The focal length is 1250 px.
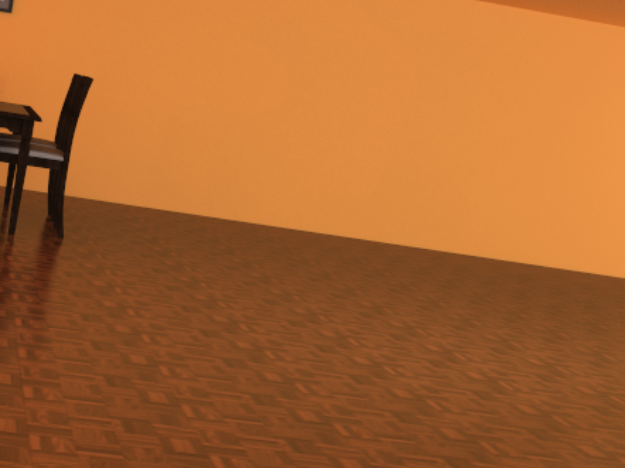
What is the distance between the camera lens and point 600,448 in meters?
3.76

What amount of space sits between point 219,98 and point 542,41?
2263 mm

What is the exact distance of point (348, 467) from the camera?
10.0 ft

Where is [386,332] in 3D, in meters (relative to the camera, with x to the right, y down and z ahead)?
(0.29, 0.39, 5.05)

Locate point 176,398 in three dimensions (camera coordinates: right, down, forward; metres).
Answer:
(-0.37, 0.44, 3.39)

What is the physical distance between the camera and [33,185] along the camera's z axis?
7987mm

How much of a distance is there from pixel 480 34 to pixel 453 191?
42.4 inches

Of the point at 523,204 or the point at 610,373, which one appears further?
the point at 523,204

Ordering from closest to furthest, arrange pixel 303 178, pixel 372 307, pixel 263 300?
pixel 263 300
pixel 372 307
pixel 303 178

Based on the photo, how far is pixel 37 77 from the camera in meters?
7.90

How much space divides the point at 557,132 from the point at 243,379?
5561 millimetres

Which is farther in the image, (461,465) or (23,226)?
(23,226)

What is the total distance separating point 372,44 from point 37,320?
4841 mm

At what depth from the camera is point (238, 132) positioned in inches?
327

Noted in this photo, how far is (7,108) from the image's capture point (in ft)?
20.3

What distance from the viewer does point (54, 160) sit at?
601 cm

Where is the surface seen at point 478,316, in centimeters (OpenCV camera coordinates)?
(76, 38, 599)

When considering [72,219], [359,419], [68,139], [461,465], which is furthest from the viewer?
[72,219]

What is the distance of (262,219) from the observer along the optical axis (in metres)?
8.42

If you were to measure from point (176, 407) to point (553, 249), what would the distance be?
6058mm

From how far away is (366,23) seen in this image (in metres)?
8.41

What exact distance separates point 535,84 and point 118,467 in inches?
258

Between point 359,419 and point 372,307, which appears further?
point 372,307
